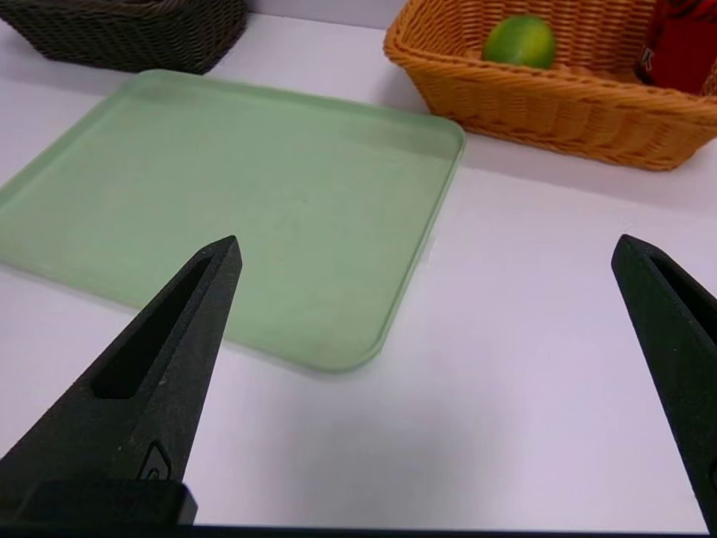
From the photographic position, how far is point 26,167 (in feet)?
1.53

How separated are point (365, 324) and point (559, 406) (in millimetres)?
135

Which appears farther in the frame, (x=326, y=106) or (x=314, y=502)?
(x=326, y=106)

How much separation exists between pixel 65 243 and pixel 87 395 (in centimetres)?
39.6

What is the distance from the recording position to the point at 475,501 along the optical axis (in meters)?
0.26

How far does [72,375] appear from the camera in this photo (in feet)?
1.12

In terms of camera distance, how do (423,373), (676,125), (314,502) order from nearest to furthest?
(314,502) → (423,373) → (676,125)

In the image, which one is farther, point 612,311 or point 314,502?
point 612,311

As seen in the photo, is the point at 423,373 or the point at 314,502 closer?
the point at 314,502

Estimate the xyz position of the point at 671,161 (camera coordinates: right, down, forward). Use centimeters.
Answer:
(25.3, -8.7, 37.7)

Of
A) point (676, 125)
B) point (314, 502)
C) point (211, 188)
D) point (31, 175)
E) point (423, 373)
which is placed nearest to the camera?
point (314, 502)

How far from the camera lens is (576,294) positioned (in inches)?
13.14

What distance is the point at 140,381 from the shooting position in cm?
8.4

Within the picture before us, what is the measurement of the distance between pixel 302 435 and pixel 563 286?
20.5 cm

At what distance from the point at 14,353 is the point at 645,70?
0.53m

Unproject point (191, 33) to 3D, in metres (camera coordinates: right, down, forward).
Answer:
(-0.169, -0.240, 0.501)

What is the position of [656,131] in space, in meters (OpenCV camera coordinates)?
(0.222, -0.103, 0.349)

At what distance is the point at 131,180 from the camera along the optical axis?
1.480ft

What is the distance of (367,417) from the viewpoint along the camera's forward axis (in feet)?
0.98

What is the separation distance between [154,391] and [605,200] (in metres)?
0.39

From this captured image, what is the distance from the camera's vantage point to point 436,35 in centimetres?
45.6

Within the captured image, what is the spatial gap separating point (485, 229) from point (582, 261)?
7.6 centimetres

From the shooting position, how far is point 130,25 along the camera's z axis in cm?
47.0
